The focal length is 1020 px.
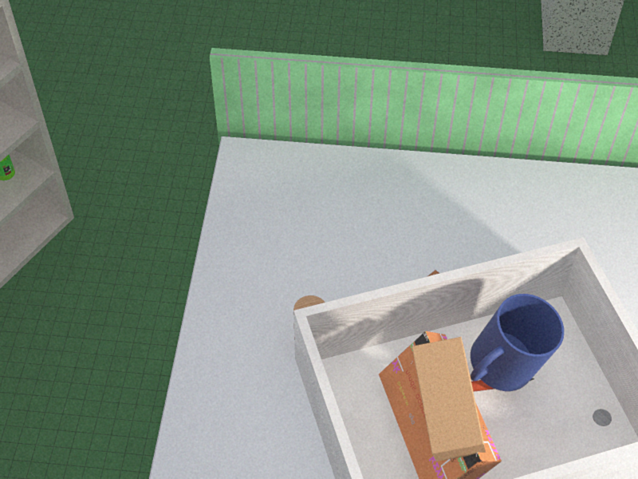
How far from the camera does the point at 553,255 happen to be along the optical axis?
4.403 ft

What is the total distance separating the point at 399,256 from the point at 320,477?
361mm

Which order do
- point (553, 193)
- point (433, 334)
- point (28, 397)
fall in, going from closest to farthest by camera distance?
1. point (433, 334)
2. point (553, 193)
3. point (28, 397)

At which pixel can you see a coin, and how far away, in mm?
[602,417], 1319 mm

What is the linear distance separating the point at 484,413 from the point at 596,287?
0.218m

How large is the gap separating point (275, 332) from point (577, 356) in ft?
1.349

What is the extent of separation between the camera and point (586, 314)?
53.92 inches

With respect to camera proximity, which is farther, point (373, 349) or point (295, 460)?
point (373, 349)

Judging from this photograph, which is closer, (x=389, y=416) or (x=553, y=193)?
(x=389, y=416)

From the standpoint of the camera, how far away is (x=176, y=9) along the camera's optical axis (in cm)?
282.8

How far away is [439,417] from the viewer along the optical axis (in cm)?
116.5

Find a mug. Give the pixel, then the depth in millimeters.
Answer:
[523,331], 1350 millimeters

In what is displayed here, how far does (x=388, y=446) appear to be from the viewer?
1296mm

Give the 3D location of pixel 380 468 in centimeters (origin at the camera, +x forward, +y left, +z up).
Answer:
(127.8, -7.6, -28.6)

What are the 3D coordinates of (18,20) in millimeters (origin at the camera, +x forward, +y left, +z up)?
(2800, 825, 601)

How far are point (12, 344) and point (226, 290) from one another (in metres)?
0.914

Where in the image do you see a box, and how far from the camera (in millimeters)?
[448,399], 1170 millimeters

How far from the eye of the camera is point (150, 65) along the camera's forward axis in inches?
106.04

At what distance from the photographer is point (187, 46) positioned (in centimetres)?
273.9

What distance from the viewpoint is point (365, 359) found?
4.503 ft
